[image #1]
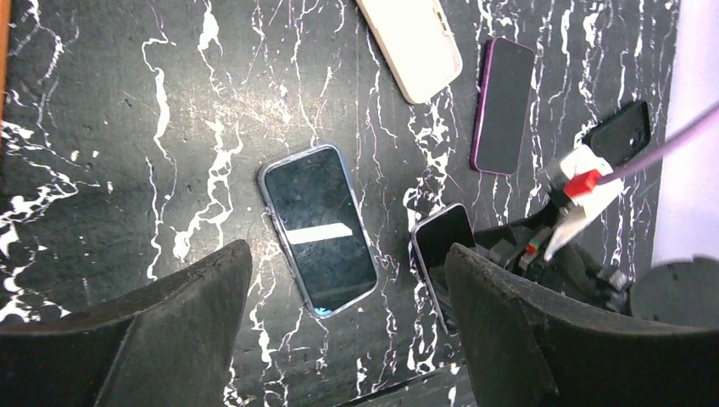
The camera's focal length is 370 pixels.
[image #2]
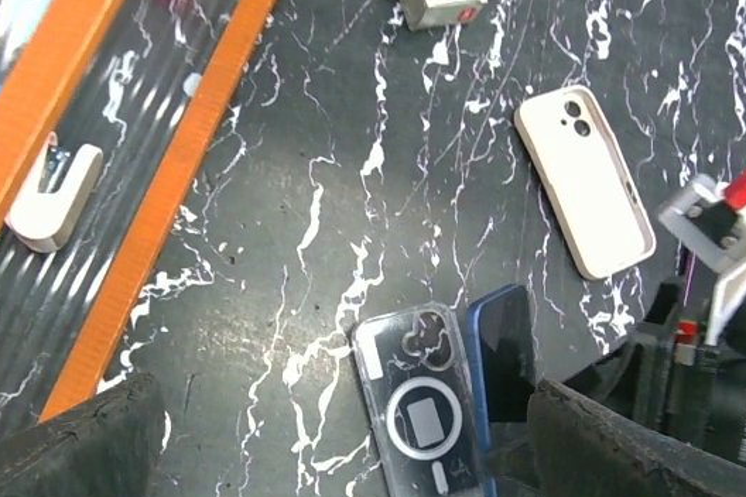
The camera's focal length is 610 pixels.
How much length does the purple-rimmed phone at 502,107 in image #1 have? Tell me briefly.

close to 5.8 inches

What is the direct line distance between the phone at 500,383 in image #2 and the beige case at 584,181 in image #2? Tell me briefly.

~9.1 inches

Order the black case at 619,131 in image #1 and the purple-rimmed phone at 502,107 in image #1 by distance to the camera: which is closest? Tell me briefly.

Should be the purple-rimmed phone.

